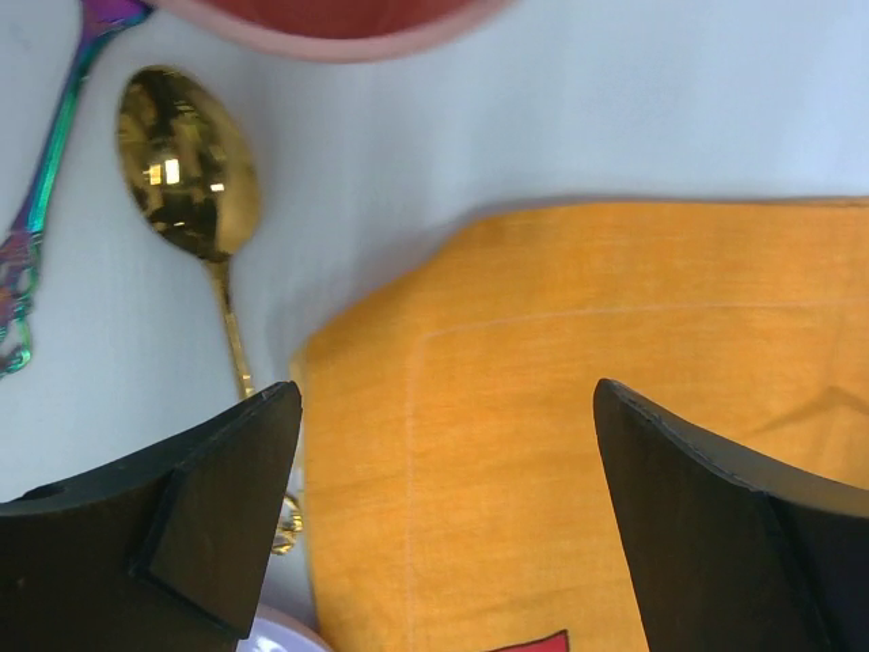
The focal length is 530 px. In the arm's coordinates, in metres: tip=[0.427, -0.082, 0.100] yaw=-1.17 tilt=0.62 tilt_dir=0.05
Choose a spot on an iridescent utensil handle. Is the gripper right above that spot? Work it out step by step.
Iridescent utensil handle: pixel (106, 19)
Spot straight below the gripper: (402, 321)
Error right in the picture: about -0.092 m
Error up in the picture: about 0.108 m
Picture right, in the arm's axes = (cos(yaw), sin(yaw)) = (cos(-1.17), sin(-1.17)) = (0.390, -0.921)
Picture up, in the arm's axes = (-sin(yaw), cos(yaw)) = (0.921, 0.390)
Move = error right * picture right + error up * picture up = -0.092 * (0.390, -0.921) + 0.108 * (0.921, 0.390) = (0.064, 0.127) m
Target = tip + move = (0.427, -0.082) + (0.064, 0.127) = (0.491, 0.045) m
Distance to move = sqrt(0.064^2 + 0.127^2) = 0.142 m
Lined up (within 0.02 m)? 0.142 >= 0.02, so no
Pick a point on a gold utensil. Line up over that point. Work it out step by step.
Gold utensil: pixel (185, 155)
Spot straight below the gripper: (402, 321)
Error right in the picture: about -0.070 m
Error up in the picture: about 0.066 m
Picture right, in the arm's axes = (cos(yaw), sin(yaw)) = (cos(-1.17), sin(-1.17)) = (0.390, -0.921)
Picture up, in the arm's axes = (-sin(yaw), cos(yaw)) = (0.921, 0.390)
Move = error right * picture right + error up * picture up = -0.070 * (0.390, -0.921) + 0.066 * (0.921, 0.390) = (0.033, 0.090) m
Target = tip + move = (0.427, -0.082) + (0.033, 0.090) = (0.460, 0.008) m
Distance to move = sqrt(0.033^2 + 0.090^2) = 0.096 m
Lined up to begin with (within 0.02 m)? 0.096 >= 0.02, so no
